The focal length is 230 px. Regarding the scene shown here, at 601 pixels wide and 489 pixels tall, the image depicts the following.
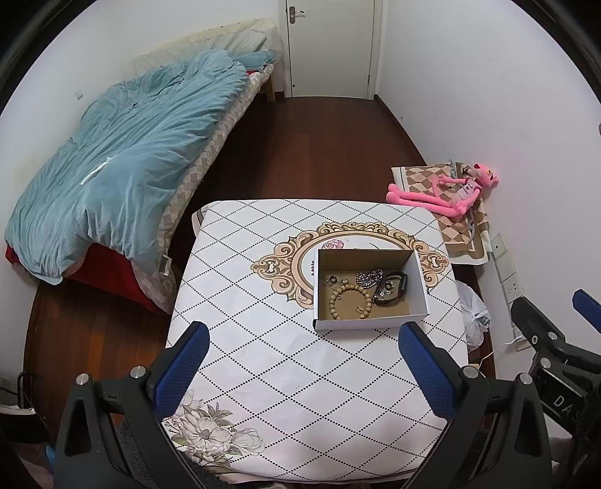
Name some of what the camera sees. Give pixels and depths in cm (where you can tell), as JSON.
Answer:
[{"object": "silver chain", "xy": [370, 278]}, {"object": "bead bracelet", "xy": [349, 301]}, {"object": "open cardboard box", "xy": [370, 324], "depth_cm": 33.6}, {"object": "bed", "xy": [124, 158], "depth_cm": 42.7}, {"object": "table", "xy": [263, 361], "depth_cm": 35.0}, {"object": "black band", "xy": [393, 292]}]

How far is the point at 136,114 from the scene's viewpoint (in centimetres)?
85.5

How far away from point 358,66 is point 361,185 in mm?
1557

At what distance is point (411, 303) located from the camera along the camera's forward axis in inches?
14.76

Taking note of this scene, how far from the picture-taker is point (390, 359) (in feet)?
1.127

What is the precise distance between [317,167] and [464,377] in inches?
53.77

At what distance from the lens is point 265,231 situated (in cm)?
49.3

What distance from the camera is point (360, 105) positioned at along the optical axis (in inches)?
74.30

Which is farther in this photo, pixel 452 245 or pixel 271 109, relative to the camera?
pixel 271 109

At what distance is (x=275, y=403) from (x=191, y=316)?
22.0 cm

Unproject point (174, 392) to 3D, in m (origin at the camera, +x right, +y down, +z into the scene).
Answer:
(-0.052, 0.054, 0.070)

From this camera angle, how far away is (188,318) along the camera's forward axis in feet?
1.274

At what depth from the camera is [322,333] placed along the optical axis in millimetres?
374

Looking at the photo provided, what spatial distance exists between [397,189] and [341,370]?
756 mm

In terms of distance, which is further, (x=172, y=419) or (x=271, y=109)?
(x=271, y=109)

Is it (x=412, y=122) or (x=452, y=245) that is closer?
(x=452, y=245)

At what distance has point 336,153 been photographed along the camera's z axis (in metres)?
1.385

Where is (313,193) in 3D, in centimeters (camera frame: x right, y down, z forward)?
(5.6, -32.5, 118.4)
